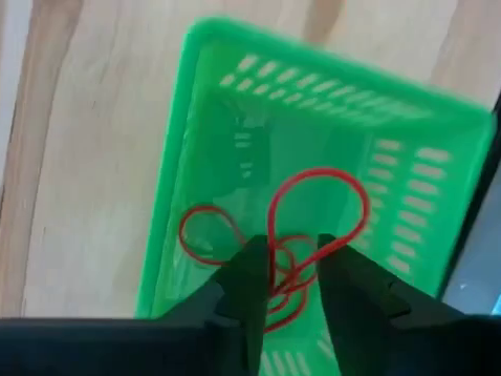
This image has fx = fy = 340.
How close are the fingertips to the green basket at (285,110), distance-wise? Roughly is fine. Say it as you would aloud. Seventy-three millimetres
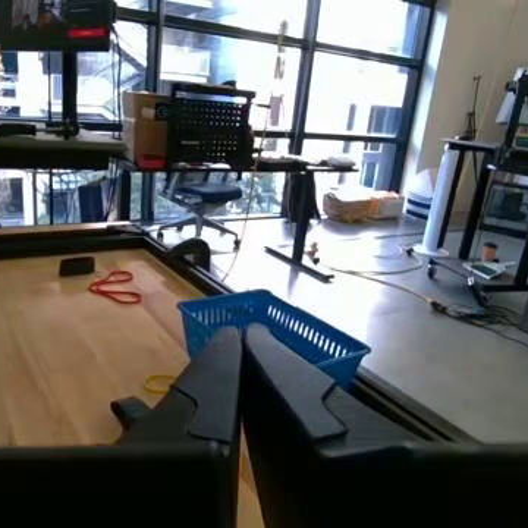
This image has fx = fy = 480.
How close are the fingertips to the blue basket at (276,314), distance-wise? Roughly is fine. Say it as you would aloud. Three hundred ninety-six millimetres
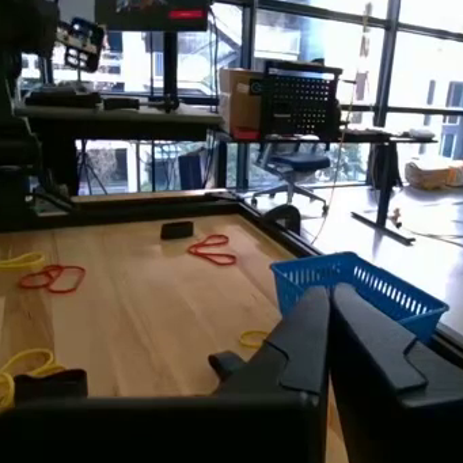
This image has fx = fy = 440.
How close are the fingertips to the blue basket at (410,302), distance-wise? Roughly is fine. Say it as you would aloud. Three hundred fifty-two millimetres
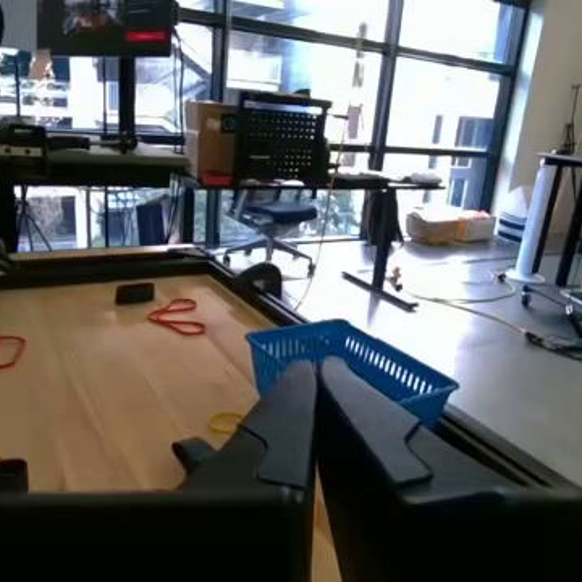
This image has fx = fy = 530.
How close are the fingertips to the blue basket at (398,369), distance-wise? Roughly is fine. Say it as you would aloud. Three hundred sixty-two millimetres
